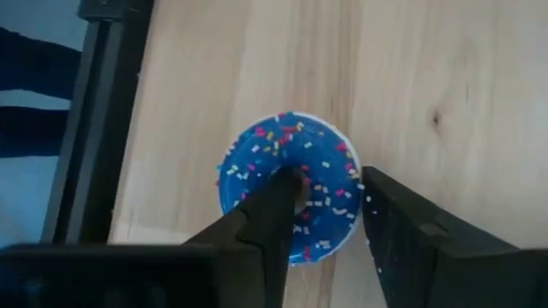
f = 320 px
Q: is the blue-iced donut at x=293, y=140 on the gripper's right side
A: nope
